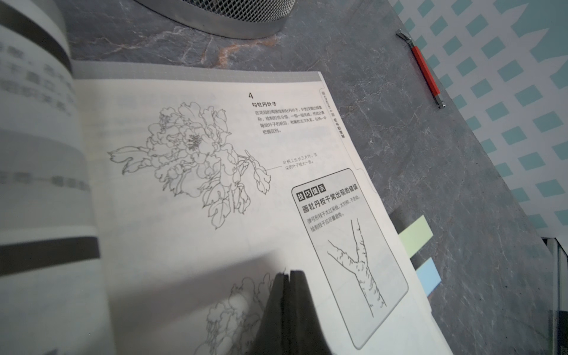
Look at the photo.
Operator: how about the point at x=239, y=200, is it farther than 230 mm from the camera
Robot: no
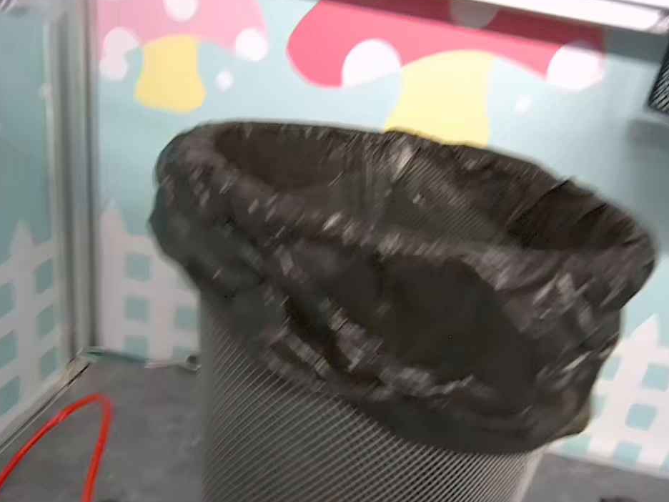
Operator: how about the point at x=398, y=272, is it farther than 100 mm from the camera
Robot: yes
